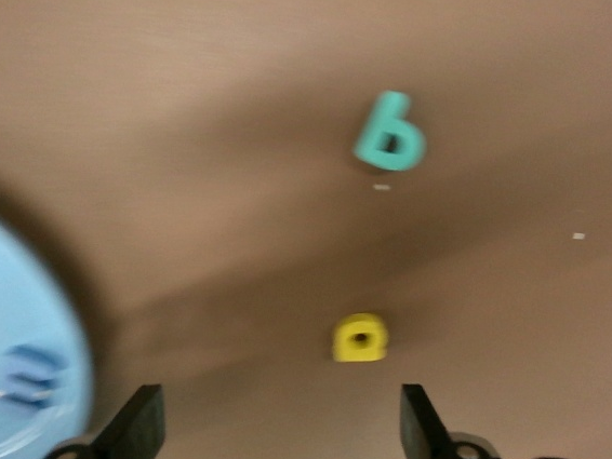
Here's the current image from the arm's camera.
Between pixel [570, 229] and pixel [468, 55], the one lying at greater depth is pixel [570, 229].
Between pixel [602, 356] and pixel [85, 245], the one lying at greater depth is pixel [602, 356].
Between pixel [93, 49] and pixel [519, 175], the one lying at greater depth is pixel [519, 175].
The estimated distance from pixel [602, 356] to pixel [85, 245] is 28.8 cm.
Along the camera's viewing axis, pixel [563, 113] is 19.4 cm out.
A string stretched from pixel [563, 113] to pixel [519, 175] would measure 3.3 cm.
